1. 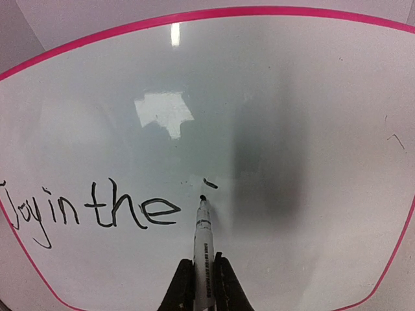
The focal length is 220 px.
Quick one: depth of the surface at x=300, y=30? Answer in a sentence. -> The image puts the surface at x=300, y=30 at a depth of 110 mm.
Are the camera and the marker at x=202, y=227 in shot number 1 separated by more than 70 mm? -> yep
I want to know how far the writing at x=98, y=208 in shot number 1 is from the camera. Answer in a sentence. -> The distance between the lens and the writing at x=98, y=208 in shot number 1 is 163 mm.
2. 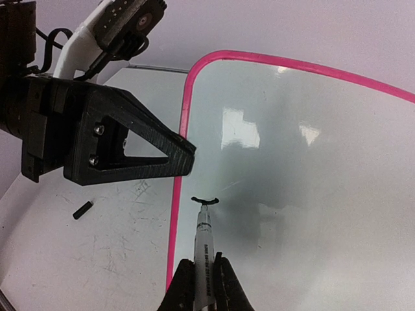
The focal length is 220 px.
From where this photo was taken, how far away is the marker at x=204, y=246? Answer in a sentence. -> By my estimate, the marker at x=204, y=246 is 100 mm from the camera.
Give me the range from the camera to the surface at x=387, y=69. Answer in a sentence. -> From the viewpoint of this photo, the surface at x=387, y=69 is 378 mm away.
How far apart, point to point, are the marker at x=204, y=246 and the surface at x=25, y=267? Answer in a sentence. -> distance from the marker at x=204, y=246 to the surface at x=25, y=267 is roughly 412 mm
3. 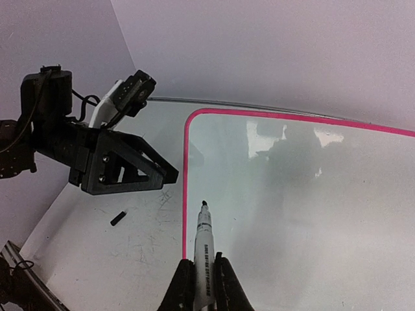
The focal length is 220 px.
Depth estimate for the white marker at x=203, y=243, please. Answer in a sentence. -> The camera sees the white marker at x=203, y=243 at a depth of 102 mm.
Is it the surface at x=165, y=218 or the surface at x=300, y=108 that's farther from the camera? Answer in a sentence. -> Between the surface at x=165, y=218 and the surface at x=300, y=108, the greater distance from the camera belongs to the surface at x=300, y=108.
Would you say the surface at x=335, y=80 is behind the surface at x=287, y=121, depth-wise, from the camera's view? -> yep
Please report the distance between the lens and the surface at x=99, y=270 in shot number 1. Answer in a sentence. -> The surface at x=99, y=270 in shot number 1 appears at a camera distance of 189 mm.
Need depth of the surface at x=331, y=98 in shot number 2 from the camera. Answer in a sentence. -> In camera coordinates, the surface at x=331, y=98 in shot number 2 has a depth of 110 mm.
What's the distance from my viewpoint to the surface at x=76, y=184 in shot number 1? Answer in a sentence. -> The estimated depth of the surface at x=76, y=184 in shot number 1 from the camera is 158 mm.
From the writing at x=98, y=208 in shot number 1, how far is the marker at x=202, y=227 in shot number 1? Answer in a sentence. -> Going straight from the writing at x=98, y=208 in shot number 1 to the marker at x=202, y=227 in shot number 1 covers 95 mm.
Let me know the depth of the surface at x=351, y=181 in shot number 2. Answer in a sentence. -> Along the camera's viewing axis, the surface at x=351, y=181 in shot number 2 is 117 mm out.
